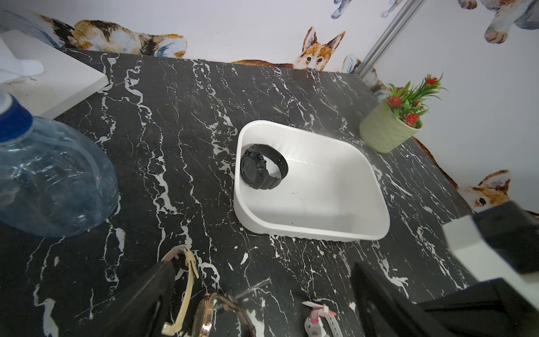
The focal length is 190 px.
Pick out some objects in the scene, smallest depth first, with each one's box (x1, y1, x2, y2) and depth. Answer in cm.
black wristwatch: [240, 144, 288, 189]; 27.6 cm
white board: [0, 30, 108, 119]; 27.8 cm
white plastic tray: [234, 120, 390, 242]; 35.7 cm
potted plant: [359, 73, 446, 153]; 40.3 cm

